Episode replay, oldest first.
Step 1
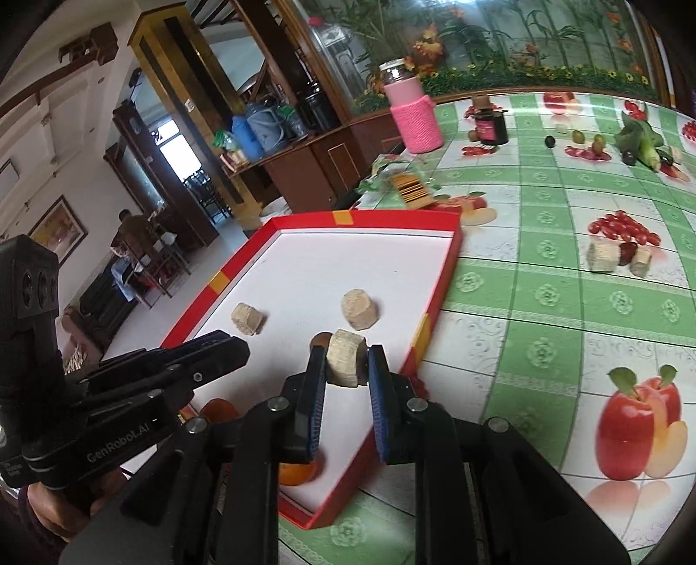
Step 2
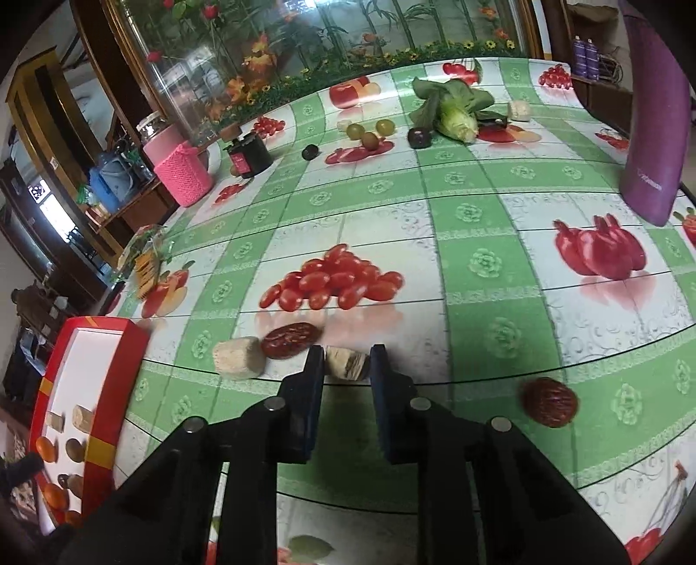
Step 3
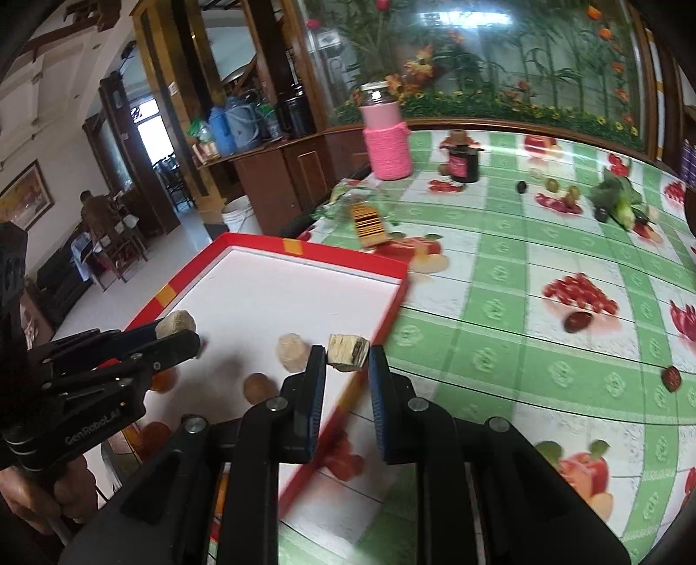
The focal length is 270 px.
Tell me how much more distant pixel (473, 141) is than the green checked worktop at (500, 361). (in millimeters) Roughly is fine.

296 millimeters.

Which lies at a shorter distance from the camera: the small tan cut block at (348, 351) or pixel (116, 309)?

The small tan cut block at (348, 351).

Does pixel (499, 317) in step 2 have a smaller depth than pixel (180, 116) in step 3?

Yes.

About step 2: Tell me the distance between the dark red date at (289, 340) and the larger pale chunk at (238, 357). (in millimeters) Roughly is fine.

29 millimeters.

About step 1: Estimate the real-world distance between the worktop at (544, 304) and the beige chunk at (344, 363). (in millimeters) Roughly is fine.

151 millimeters.

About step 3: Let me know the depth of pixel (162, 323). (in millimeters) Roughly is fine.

151 millimeters.

